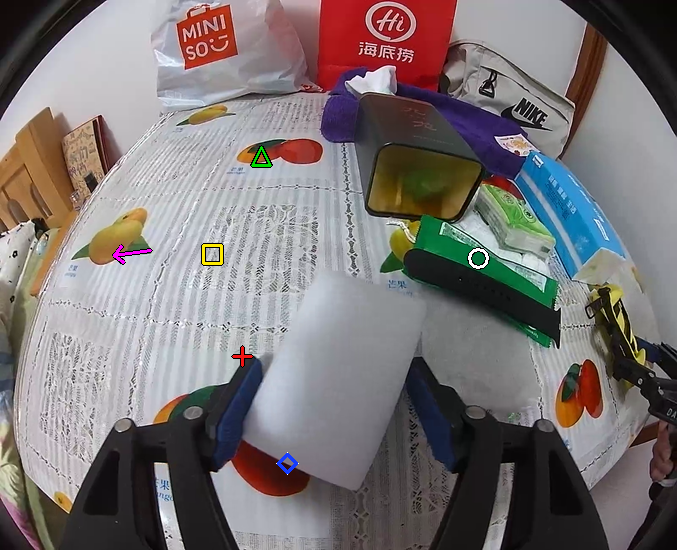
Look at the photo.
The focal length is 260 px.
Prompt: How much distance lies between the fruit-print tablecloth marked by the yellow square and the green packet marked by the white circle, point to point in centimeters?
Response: 17.6

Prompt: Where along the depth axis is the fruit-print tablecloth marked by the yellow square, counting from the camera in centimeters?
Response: 15.4

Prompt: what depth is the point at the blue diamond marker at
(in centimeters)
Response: 7.9

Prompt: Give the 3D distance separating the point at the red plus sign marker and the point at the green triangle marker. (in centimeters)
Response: 18.9

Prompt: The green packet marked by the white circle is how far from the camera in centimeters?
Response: 15.4

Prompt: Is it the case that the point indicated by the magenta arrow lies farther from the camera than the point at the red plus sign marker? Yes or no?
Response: Yes.

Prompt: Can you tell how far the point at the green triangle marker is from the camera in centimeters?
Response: 21.7

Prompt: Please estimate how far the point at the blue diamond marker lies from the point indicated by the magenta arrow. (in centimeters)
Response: 18.9

